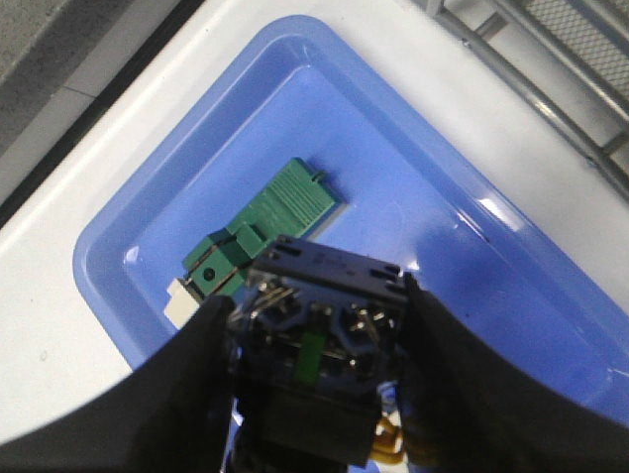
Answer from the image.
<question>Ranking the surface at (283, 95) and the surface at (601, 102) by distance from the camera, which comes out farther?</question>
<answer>The surface at (283, 95).</answer>
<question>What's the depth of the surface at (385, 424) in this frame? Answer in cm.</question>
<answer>About 11.6 cm.</answer>
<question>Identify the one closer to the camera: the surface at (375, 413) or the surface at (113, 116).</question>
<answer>The surface at (375, 413).</answer>
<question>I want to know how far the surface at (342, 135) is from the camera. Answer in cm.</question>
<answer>About 32.7 cm.</answer>
